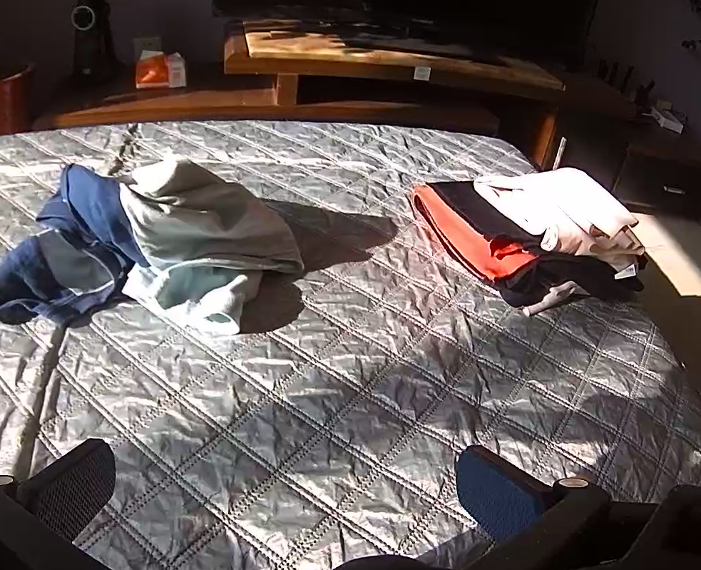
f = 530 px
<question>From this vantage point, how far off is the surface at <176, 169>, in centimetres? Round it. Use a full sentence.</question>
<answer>The camera is separated from the surface at <176, 169> by 41 cm.</answer>
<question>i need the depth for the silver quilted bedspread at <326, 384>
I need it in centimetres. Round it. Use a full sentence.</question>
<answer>Seen from the camera, the silver quilted bedspread at <326, 384> lies at a depth of 41 cm.</answer>
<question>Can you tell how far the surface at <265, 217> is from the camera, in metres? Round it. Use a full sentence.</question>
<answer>Seen from the camera, the surface at <265, 217> lies at a depth of 0.48 m.</answer>
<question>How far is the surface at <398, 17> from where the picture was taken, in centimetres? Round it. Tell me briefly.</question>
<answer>The surface at <398, 17> is at a depth of 124 cm.</answer>
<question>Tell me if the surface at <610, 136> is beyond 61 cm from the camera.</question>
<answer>Yes</answer>
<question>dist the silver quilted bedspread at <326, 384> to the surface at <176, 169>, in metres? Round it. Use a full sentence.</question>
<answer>The distance of the silver quilted bedspread at <326, 384> from the surface at <176, 169> is about 0.21 m.</answer>
